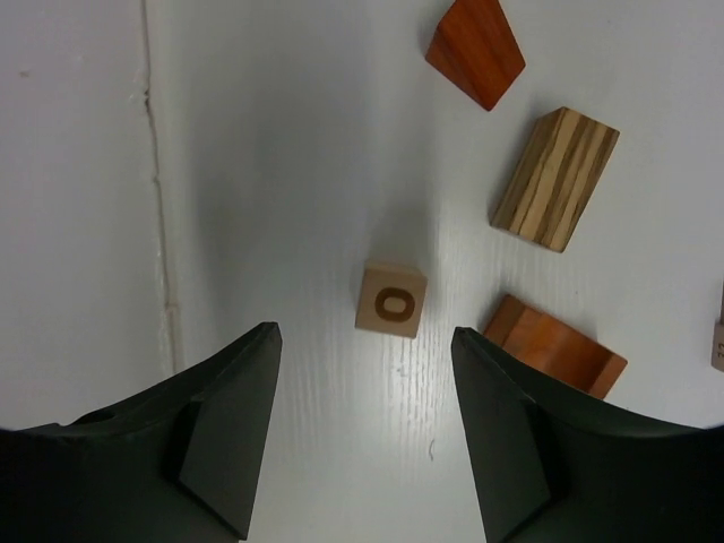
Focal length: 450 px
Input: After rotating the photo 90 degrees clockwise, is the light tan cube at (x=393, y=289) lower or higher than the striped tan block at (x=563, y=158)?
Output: Higher
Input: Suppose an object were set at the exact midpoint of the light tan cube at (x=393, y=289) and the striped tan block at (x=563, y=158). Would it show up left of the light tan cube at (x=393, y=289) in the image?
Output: No
